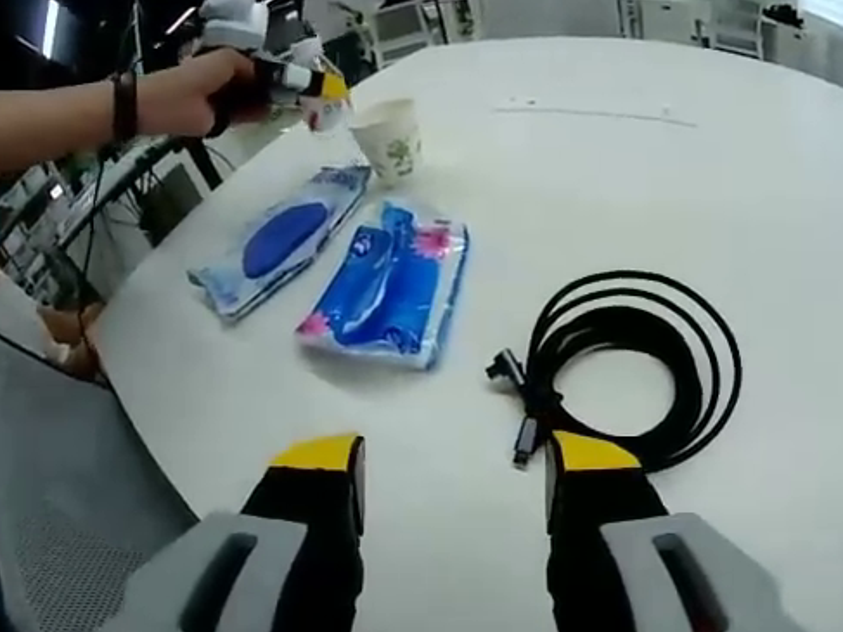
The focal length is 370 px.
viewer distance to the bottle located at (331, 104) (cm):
36.7
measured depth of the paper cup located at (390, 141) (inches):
13.4
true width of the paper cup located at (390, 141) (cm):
6.1
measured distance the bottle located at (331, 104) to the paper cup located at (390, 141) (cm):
9.9
